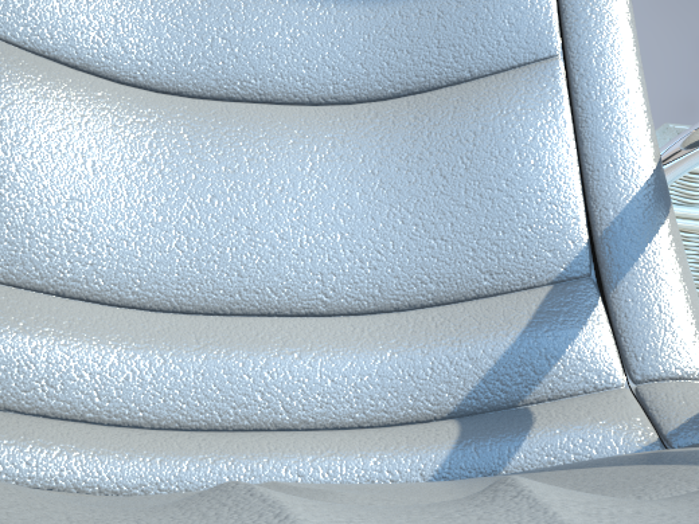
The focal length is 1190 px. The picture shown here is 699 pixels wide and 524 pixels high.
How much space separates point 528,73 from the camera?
1004 millimetres

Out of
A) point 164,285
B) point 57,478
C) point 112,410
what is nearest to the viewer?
point 57,478

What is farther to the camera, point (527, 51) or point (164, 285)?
point (527, 51)

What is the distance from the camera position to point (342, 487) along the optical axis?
26.8 inches

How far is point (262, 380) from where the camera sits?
33.8 inches

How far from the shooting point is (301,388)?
862 mm

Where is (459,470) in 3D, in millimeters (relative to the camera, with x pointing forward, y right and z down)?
(814, 75, 143)

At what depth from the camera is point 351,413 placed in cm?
86

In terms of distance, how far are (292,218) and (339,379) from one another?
14 cm

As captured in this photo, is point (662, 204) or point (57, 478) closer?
point (57, 478)

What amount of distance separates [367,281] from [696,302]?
0.86 ft

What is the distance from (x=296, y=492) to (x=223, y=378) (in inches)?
9.0

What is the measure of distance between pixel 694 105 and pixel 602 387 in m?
3.27

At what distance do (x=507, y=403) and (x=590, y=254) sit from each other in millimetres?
150

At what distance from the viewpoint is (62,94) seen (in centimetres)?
93

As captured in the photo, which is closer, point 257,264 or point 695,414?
point 695,414

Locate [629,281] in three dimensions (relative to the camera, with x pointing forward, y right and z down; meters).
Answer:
(0.92, 0.22, 0.02)

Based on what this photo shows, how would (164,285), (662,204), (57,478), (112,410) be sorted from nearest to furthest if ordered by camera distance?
1. (57,478)
2. (112,410)
3. (164,285)
4. (662,204)

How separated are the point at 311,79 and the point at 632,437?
399mm

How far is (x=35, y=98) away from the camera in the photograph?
91 centimetres

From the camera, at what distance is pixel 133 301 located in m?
0.88

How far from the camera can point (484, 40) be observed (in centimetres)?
102

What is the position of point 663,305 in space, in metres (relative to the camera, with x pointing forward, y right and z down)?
(0.91, 0.24, 0.03)
